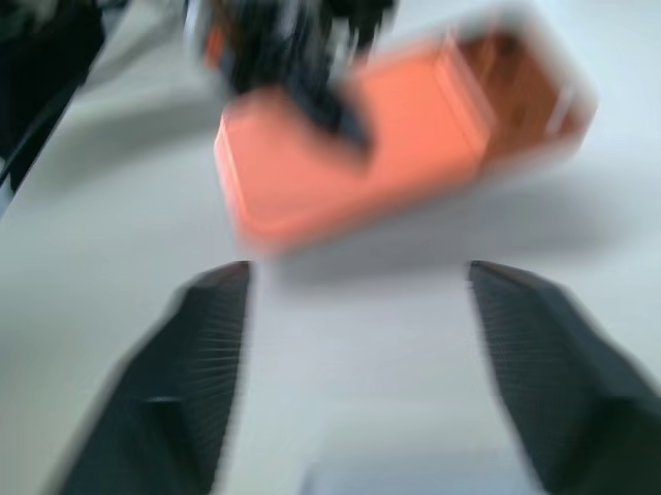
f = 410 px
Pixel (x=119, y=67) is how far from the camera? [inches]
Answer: 16.4 in
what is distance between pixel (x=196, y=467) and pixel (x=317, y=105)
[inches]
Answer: 6.0 in
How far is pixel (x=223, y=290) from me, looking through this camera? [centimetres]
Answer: 8.0 cm
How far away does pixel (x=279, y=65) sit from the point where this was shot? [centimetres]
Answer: 18.4 cm
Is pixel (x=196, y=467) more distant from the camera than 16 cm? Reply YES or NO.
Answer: NO
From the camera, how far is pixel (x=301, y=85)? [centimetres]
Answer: 18.1 cm
